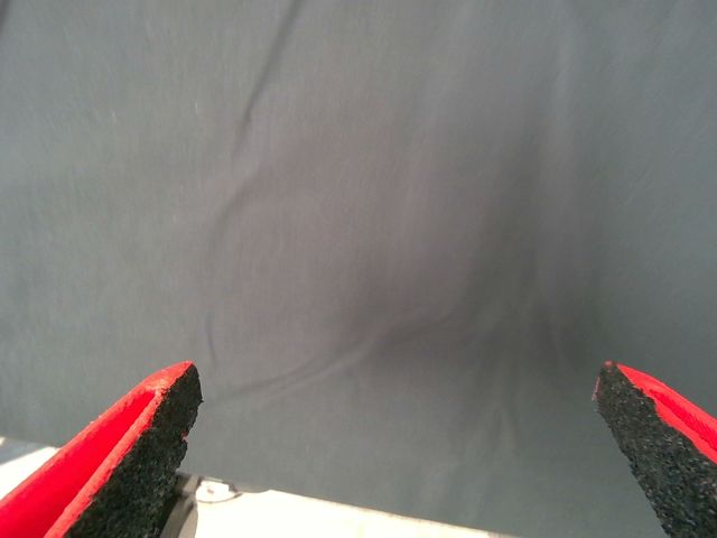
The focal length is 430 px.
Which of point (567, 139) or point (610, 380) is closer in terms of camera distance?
point (610, 380)

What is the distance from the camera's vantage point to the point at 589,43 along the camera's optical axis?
6.70 inches

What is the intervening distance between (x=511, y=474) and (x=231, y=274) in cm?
18.7

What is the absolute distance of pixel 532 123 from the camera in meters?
0.180

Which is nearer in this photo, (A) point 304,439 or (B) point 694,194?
(B) point 694,194

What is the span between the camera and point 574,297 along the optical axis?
0.204m

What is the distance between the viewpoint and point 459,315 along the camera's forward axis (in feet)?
0.686

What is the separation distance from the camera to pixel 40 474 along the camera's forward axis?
0.063 m

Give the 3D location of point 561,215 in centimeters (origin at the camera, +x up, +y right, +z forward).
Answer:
(2.8, 9.0, 19.2)

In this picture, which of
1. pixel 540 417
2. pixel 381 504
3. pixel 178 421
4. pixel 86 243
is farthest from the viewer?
pixel 381 504

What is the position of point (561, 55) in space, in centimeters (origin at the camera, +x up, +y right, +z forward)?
(8.9, 8.1, 17.2)

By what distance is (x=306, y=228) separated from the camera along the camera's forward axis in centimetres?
19.9

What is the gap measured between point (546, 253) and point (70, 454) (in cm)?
18.9

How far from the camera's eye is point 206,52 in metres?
0.175

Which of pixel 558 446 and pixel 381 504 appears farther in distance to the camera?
pixel 381 504

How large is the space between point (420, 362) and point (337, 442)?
0.220ft

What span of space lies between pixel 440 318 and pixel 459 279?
0.071ft

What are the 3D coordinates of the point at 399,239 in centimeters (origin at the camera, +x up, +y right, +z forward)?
(1.8, 1.8, 19.9)

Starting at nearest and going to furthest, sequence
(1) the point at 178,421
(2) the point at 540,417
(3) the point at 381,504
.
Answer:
1. (1) the point at 178,421
2. (2) the point at 540,417
3. (3) the point at 381,504

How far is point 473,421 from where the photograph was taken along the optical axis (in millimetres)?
229

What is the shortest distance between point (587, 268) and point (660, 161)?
5.4cm

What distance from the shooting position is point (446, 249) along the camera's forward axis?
0.654 ft

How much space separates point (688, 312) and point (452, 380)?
0.385 feet
